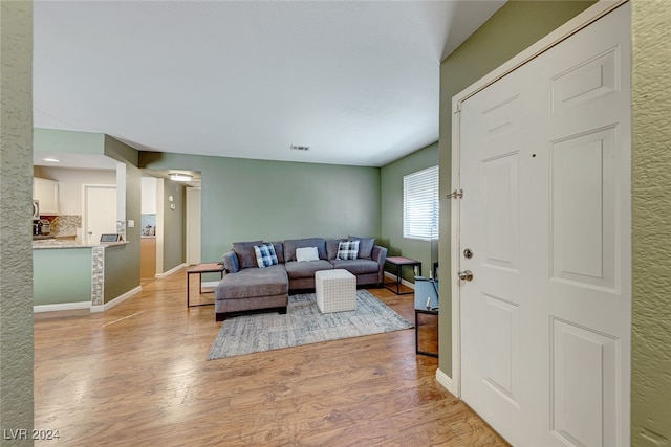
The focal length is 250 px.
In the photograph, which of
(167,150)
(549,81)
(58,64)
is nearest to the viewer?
(549,81)

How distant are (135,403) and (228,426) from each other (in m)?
0.75

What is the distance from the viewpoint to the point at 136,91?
236 cm

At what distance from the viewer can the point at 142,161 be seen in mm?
4363

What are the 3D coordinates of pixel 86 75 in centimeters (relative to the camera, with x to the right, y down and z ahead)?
(-211, -125, 209)

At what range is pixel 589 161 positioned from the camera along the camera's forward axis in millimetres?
1055

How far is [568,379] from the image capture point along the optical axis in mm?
1133

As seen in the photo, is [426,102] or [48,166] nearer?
[426,102]

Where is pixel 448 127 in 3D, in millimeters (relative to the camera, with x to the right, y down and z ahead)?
(848, -726, 1856)

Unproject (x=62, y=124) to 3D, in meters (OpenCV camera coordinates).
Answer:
(-3.44, -1.25, 3.11)

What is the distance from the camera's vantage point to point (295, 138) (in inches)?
146

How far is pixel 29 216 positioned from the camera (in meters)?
0.59

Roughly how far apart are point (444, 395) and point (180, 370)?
2138 mm

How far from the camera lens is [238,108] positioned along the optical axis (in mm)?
2713

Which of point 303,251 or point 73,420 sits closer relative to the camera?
point 73,420

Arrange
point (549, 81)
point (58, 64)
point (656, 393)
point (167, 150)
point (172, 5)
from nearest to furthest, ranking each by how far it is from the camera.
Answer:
point (656, 393) < point (549, 81) < point (172, 5) < point (58, 64) < point (167, 150)

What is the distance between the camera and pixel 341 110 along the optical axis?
278 cm

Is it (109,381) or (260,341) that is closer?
(109,381)

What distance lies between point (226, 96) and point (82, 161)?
124 inches

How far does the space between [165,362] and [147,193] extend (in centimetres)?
457

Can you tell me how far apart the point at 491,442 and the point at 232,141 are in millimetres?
4320

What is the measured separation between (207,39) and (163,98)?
1.19m

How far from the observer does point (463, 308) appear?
67.0 inches
